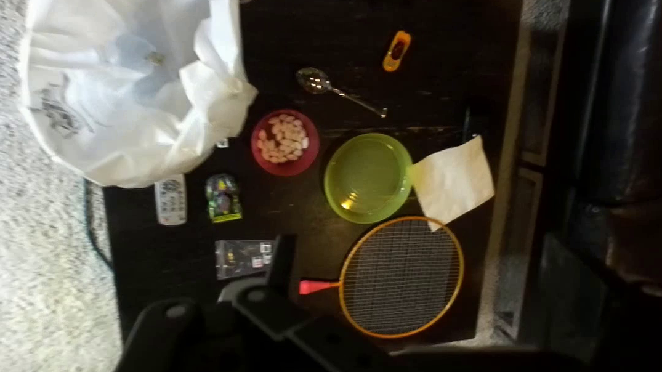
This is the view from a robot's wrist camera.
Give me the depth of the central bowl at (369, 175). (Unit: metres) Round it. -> About 0.93 m from the camera.
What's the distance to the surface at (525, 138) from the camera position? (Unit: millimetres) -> It's roughly 1334 mm from the lens.
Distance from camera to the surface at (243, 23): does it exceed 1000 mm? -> nope
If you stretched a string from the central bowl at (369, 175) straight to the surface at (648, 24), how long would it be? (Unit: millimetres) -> Approximately 709 mm.
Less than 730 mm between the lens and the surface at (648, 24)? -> nope
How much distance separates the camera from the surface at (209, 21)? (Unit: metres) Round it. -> About 0.52 m.
